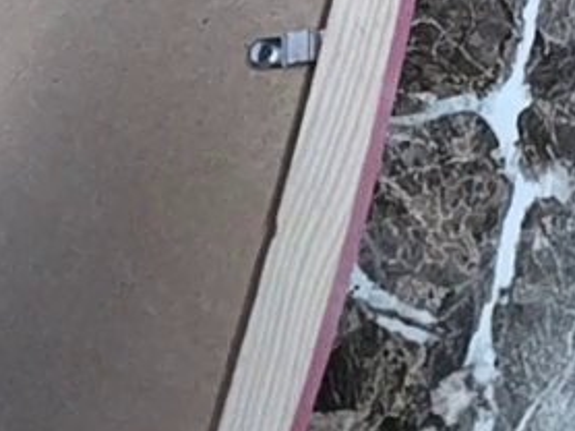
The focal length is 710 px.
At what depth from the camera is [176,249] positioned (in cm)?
15.8

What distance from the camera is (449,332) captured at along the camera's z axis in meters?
0.191

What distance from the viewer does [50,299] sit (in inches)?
6.56

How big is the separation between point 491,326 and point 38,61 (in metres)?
0.142

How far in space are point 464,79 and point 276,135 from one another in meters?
0.080

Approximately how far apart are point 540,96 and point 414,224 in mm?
54

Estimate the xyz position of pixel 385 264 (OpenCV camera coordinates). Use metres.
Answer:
(0.028, 0.014, 0.198)

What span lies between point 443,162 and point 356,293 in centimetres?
4.5

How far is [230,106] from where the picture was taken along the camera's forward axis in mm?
159

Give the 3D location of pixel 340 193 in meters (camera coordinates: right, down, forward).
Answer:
(0.011, -0.004, 0.144)

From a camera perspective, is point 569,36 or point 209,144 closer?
point 209,144

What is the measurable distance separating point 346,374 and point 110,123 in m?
0.093

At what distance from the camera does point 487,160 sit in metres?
0.200

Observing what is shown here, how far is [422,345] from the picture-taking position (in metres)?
0.192

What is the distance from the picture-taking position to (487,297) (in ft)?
0.628

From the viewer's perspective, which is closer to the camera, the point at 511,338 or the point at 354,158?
the point at 354,158

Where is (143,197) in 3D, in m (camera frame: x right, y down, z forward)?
(-0.033, -0.004, 0.162)

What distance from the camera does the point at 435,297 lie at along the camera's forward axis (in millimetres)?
194

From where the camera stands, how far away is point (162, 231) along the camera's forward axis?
160mm

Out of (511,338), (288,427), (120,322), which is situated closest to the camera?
(288,427)

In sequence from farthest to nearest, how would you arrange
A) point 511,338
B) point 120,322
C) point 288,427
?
point 511,338, point 120,322, point 288,427

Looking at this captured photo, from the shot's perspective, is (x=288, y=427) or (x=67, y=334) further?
(x=67, y=334)

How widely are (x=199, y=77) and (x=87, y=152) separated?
0.034m
